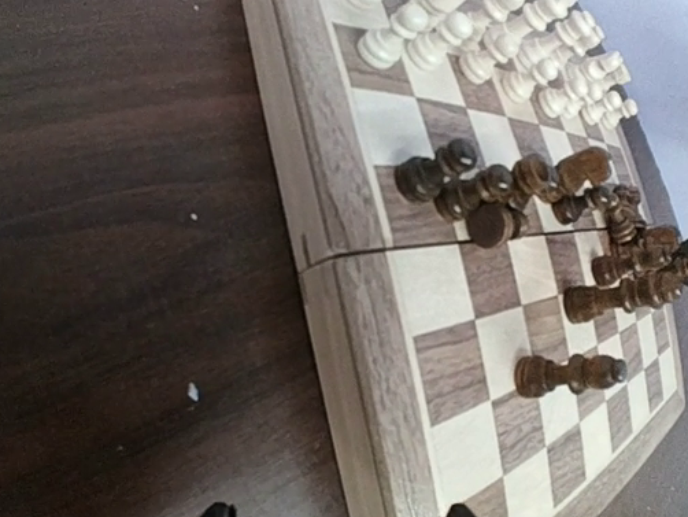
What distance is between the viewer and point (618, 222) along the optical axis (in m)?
0.23

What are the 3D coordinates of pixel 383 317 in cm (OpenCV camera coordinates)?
(1.2, 1.7, 13.6)

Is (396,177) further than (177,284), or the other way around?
(396,177)

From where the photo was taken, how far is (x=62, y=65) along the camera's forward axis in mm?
124

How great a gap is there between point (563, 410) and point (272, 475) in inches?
5.00

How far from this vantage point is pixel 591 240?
0.736ft

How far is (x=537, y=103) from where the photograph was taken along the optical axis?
9.03 inches

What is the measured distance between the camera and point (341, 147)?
143 millimetres

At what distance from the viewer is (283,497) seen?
13.0 centimetres

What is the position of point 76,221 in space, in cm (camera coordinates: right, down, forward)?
(-7.7, -1.2, 11.8)

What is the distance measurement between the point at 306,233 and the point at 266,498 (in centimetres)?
8.4

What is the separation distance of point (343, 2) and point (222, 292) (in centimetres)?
12.0

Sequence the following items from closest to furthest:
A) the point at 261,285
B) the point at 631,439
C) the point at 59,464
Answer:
the point at 59,464 → the point at 261,285 → the point at 631,439

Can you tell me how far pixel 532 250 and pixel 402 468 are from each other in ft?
0.36

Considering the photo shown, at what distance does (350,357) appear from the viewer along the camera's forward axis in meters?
0.13

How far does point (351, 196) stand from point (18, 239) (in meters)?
0.10

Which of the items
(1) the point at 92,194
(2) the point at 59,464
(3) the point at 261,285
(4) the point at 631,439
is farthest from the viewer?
(4) the point at 631,439

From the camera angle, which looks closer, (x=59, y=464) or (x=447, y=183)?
(x=59, y=464)

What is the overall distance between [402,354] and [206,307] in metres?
0.06

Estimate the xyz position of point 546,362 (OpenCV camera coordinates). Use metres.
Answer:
(0.076, 0.038, 0.159)

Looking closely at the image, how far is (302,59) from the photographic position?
145 mm

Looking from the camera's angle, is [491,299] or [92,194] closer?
[92,194]

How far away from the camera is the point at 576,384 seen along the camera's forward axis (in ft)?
0.48
